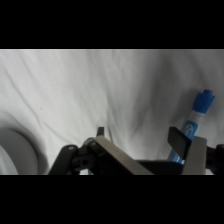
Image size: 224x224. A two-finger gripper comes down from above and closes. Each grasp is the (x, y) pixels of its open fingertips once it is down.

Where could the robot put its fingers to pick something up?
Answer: [[181, 108], [212, 117]]

